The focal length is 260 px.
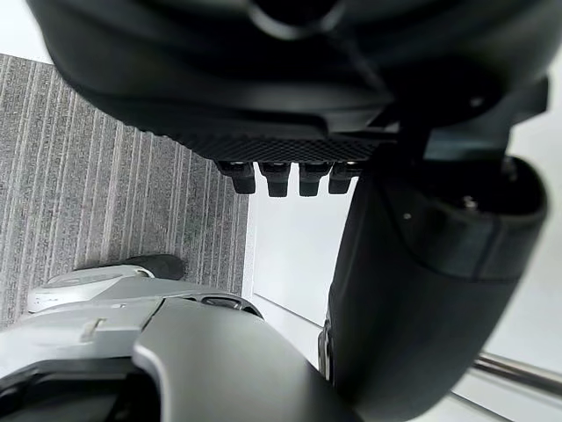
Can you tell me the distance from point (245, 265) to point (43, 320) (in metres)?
0.543

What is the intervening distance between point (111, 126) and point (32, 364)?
0.606 metres

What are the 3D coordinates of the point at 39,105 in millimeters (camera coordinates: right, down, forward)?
(-479, -224, 489)

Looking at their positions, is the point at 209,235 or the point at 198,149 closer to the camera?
the point at 198,149

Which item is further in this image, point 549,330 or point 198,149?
point 549,330

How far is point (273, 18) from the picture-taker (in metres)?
0.040

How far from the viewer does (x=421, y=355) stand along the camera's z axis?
55 mm

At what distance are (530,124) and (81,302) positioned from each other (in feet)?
0.634

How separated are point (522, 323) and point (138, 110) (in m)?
0.159

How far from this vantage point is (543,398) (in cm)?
10.5

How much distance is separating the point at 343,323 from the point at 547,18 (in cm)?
6.6

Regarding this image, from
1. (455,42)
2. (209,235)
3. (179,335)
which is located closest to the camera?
(455,42)

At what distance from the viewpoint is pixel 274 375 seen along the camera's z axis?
6.4 centimetres

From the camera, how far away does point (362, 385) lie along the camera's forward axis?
0.064m

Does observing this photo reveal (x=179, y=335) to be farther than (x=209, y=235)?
No

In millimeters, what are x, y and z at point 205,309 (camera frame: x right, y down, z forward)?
(-29, 28, 85)

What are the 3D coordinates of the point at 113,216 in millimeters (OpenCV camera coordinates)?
(-359, -15, 528)

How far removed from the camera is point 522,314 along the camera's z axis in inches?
4.55

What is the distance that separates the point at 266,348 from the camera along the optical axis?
0.071 metres

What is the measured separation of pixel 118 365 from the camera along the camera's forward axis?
0.206 ft

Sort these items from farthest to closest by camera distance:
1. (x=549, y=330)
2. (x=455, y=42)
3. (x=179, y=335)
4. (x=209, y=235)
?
(x=209, y=235)
(x=549, y=330)
(x=179, y=335)
(x=455, y=42)

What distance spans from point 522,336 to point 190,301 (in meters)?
0.139

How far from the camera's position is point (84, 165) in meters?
0.514
